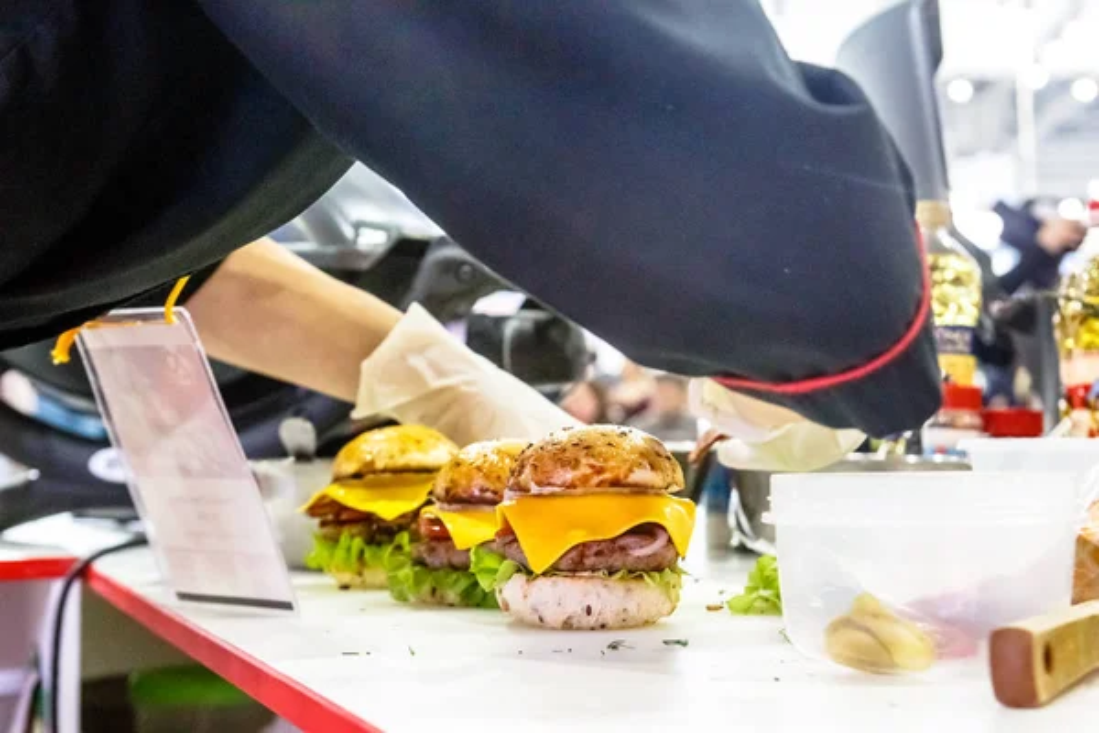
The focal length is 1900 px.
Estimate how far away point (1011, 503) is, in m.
0.83
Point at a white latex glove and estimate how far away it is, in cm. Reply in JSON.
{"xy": [449, 387], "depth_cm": 143.1}
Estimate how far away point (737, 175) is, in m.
0.74
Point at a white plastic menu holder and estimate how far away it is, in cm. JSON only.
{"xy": [184, 462], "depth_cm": 114.7}
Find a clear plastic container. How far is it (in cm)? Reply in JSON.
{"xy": [924, 554], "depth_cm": 82.4}
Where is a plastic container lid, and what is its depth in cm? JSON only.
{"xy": [925, 499], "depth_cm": 82.5}
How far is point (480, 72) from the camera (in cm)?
72.7
